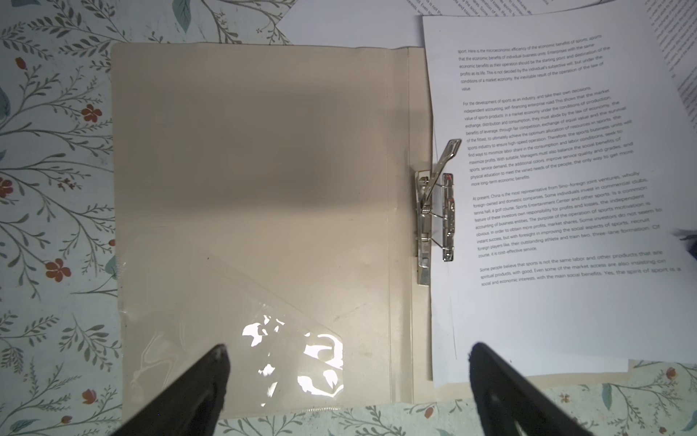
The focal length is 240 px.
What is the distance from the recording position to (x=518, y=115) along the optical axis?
0.235m

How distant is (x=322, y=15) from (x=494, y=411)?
10.93 inches

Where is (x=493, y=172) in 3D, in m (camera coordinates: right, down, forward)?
(0.139, -0.041, 0.234)

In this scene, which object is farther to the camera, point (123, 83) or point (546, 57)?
point (546, 57)

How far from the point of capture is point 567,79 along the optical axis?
239mm

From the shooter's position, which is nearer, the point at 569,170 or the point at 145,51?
the point at 145,51

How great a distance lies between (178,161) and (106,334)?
151 mm

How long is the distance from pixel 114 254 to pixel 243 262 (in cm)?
10.7

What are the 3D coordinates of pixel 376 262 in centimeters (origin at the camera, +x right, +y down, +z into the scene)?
(2.6, 3.9, 22.6)

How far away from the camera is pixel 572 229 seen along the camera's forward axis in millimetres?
242

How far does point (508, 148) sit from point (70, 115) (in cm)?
38.7

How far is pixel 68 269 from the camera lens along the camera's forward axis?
20.6 centimetres

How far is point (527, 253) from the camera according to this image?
238 millimetres

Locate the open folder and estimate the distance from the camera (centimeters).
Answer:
(264, 170), 21.7 centimeters

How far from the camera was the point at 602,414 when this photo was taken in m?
0.250

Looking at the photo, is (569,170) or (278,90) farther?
(569,170)

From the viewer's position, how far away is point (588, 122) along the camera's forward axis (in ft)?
0.791

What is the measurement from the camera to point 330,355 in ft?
0.739
